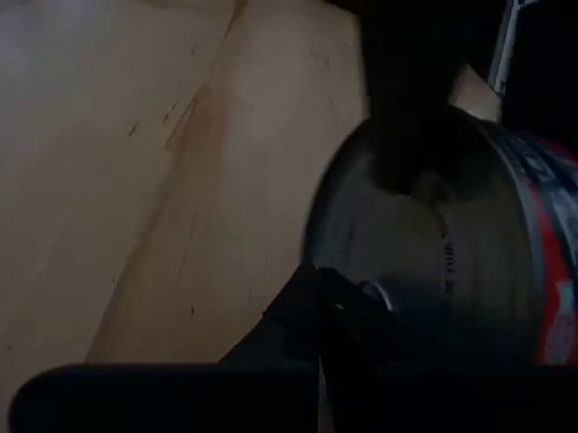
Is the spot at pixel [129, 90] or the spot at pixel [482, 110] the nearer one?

The spot at pixel [129, 90] is the nearer one.

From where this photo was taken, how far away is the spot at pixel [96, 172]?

It's about 0.148 m away.

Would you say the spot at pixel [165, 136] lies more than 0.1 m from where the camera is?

Yes

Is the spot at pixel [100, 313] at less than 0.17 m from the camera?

Yes

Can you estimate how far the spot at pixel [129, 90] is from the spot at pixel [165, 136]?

Somewhere around 0.038 m.

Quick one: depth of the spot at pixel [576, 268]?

I'd estimate 0.080 m.

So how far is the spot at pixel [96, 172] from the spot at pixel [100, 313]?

The distance is about 0.062 m.

